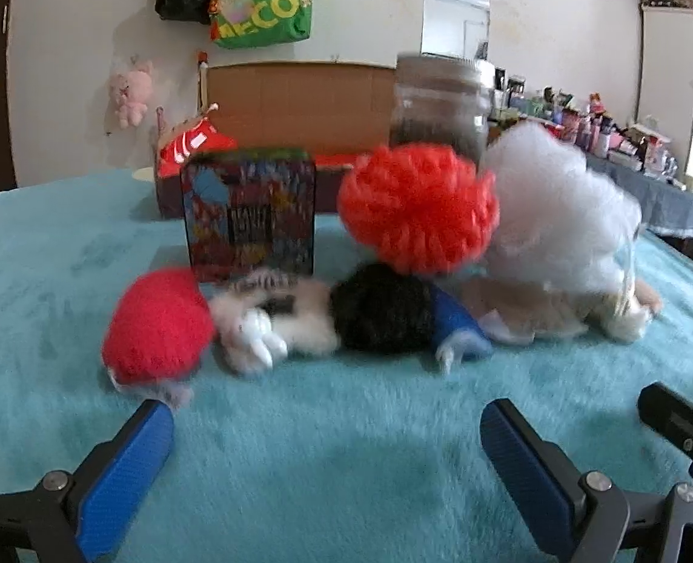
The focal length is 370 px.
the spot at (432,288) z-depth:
0.17m
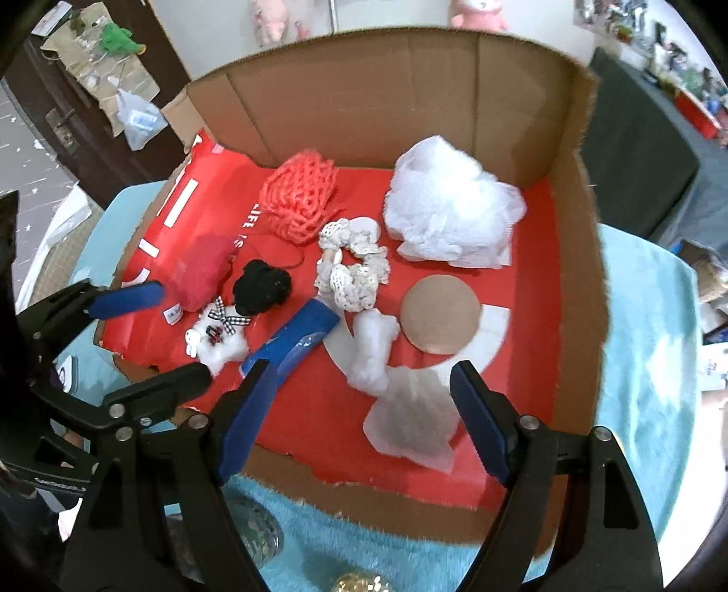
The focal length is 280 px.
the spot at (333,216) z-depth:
0.23m
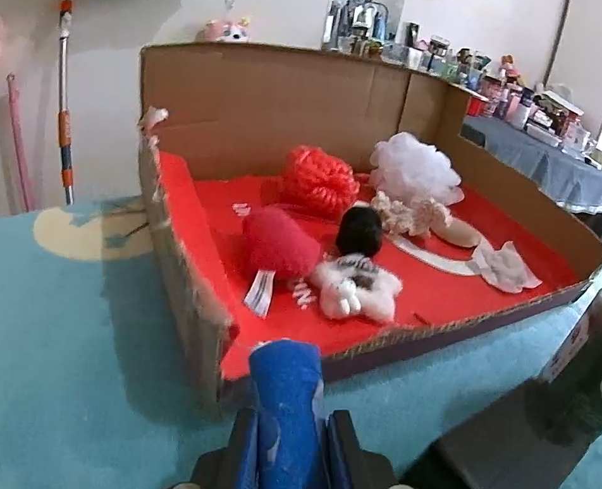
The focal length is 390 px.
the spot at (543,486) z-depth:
0.09m
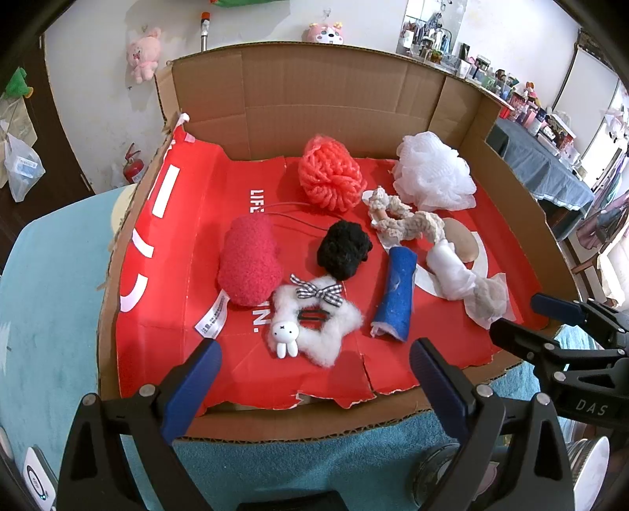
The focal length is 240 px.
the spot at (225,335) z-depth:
0.15m
